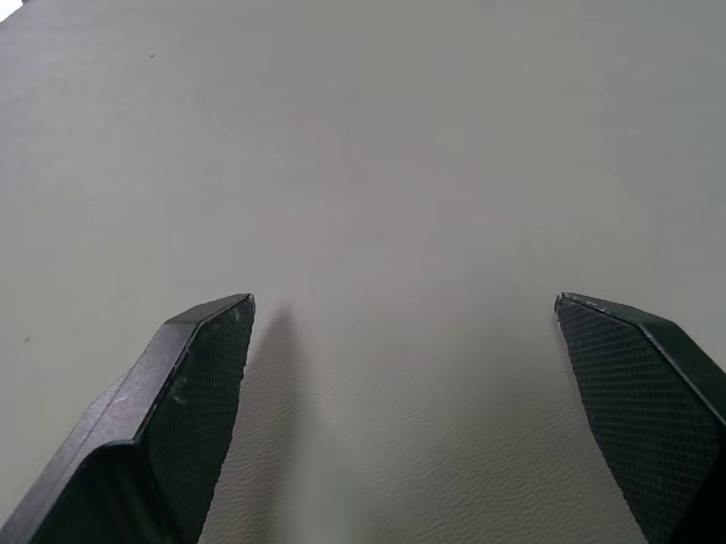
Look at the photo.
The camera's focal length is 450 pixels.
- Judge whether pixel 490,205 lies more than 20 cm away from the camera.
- no
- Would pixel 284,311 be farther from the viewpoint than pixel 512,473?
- yes
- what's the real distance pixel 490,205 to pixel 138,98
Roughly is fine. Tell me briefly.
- Around 15 cm, point to point.
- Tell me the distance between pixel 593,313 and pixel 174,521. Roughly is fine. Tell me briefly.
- About 8 cm.
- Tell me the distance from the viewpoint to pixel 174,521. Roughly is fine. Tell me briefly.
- About 6 cm from the camera.
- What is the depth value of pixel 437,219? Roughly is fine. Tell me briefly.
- Looks like 13 cm.
